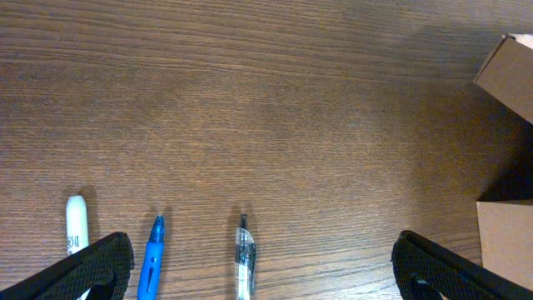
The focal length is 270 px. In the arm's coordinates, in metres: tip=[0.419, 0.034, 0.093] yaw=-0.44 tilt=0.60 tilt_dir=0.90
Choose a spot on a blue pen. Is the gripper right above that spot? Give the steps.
Blue pen: at (148, 280)
Going straight down, the gripper lands at: (243, 214)
Error right in the picture ≈ -0.061 m
Error up in the picture ≈ -0.040 m
Picture right, in the arm's axes = (cos(yaw), sin(yaw)) = (cos(-0.44), sin(-0.44)) = (0.905, -0.426)
Picture up, in the arm's axes = (-sin(yaw), cos(yaw)) = (0.426, 0.905)
Move = error right × picture right + error up × picture up = -0.061 × (0.905, -0.426) + (-0.040) × (0.426, 0.905) = (-0.072, -0.010) m
New position = tip + move = (0.419, 0.034) + (-0.072, -0.010) = (0.347, 0.024) m
Distance to move = √((-0.072)² + (-0.010)²) = 0.073 m
Lined up (within 0.02 m)? 0.073 ≥ 0.02, so no
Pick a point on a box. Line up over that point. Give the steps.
Box: at (504, 77)
Going straight down, the gripper lands at: (243, 214)
Error right in the picture ≈ 0.197 m
Error up in the picture ≈ 0.105 m
Picture right, in the arm's axes = (cos(yaw), sin(yaw)) = (cos(-0.44), sin(-0.44)) = (0.905, -0.426)
Picture up, in the arm's axes = (-sin(yaw), cos(yaw)) = (0.426, 0.905)
Move = error right × picture right + error up × picture up = 0.197 × (0.905, -0.426) + 0.105 × (0.426, 0.905) = (0.223, 0.011) m
New position = tip + move = (0.419, 0.034) + (0.223, 0.011) = (0.642, 0.045) m
Distance to move = √(0.223² + 0.011²) = 0.223 m
Lined up to begin with (within 0.02 m)? 0.223 ≥ 0.02, so no
